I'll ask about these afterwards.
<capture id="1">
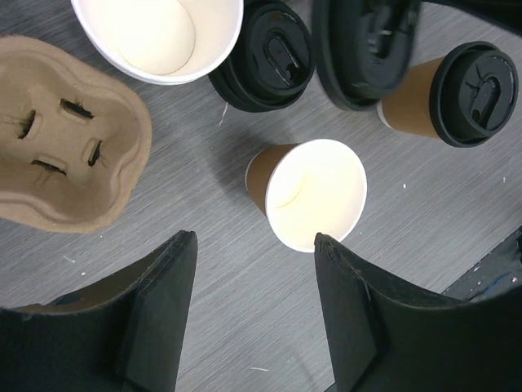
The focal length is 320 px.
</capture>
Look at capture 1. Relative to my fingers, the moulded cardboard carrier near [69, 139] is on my left.
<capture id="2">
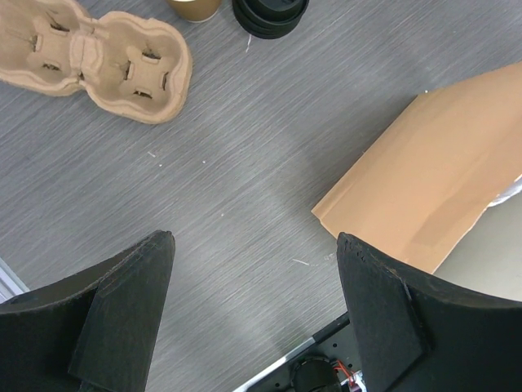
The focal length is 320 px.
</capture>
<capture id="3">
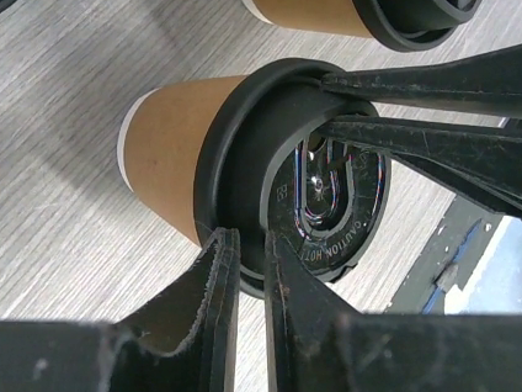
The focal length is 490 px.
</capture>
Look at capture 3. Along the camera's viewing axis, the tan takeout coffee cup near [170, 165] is 16.7 centimetres out.
